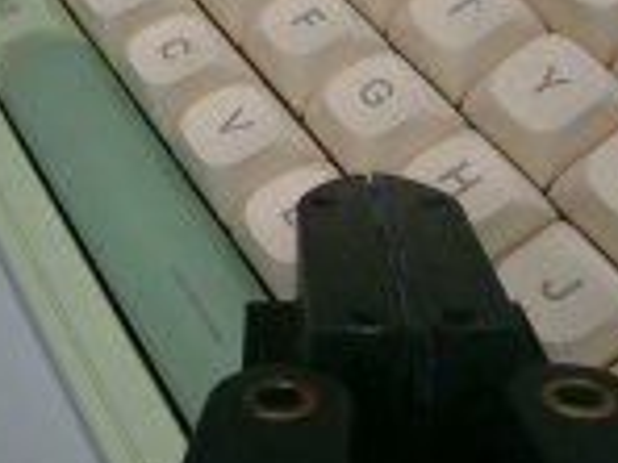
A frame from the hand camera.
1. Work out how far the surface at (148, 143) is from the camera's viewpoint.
About 135 millimetres.
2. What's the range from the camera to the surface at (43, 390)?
The surface at (43, 390) sits about 147 millimetres away.
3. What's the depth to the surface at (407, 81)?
The surface at (407, 81) sits about 129 millimetres away.
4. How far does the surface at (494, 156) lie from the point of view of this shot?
Looks like 121 millimetres.
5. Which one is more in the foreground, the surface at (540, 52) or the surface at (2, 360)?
The surface at (540, 52) is nearer.
